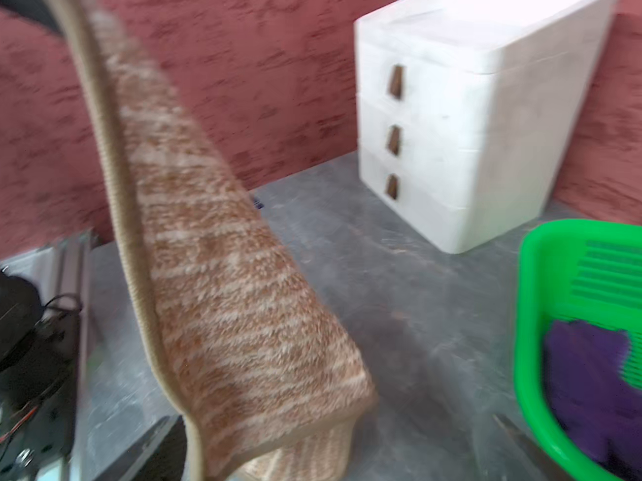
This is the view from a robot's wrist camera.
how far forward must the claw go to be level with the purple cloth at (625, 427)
approx. 10.2 cm

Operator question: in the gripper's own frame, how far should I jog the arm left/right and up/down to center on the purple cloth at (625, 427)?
right 21.9 cm, down 13.1 cm

